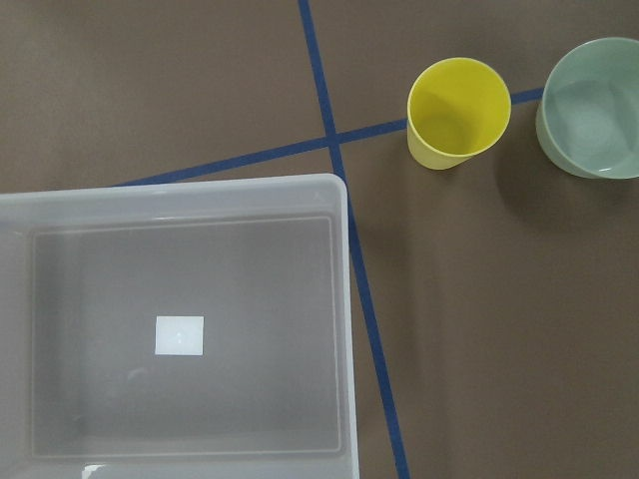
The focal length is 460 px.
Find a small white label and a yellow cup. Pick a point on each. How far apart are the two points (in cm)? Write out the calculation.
Small white label: at (178, 333), depth: about 43.1 cm
Yellow cup: at (457, 99), depth: about 40.8 cm
Gap across the image: about 32.9 cm
Depth gap = 43.1 - 40.8 = 2.3 cm
Straight-line distance = sqrt(gap across the image^2 + depth gap^2) = sqrt(32.9^2 + 2.3^2) = 33.0 cm
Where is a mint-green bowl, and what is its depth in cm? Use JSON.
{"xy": [589, 107], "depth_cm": 42.3}
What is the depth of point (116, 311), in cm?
43.7
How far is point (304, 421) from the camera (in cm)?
41.5
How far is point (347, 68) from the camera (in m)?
0.445
